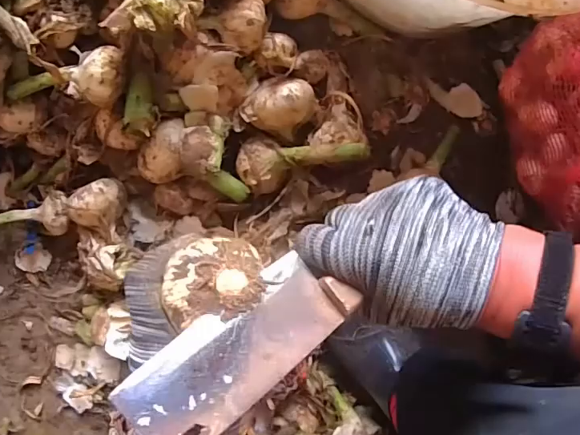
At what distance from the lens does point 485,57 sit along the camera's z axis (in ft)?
1.628

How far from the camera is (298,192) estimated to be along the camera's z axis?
0.483m

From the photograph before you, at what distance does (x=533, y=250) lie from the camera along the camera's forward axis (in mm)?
277

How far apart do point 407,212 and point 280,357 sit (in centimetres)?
10.9

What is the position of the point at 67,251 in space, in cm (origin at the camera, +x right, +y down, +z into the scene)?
(-23.6, 3.1, 48.5)

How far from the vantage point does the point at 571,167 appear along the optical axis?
0.349 metres

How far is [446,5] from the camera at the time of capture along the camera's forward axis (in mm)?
346

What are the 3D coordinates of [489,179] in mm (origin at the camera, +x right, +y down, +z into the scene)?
(221, -47, 518)

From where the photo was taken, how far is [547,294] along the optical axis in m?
0.259

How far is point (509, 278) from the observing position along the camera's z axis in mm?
270

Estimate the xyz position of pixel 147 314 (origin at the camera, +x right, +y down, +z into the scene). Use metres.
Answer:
(-0.081, 0.054, 0.270)

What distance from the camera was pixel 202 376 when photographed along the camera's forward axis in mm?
242

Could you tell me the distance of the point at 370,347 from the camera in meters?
0.478

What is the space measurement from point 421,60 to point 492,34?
0.094m
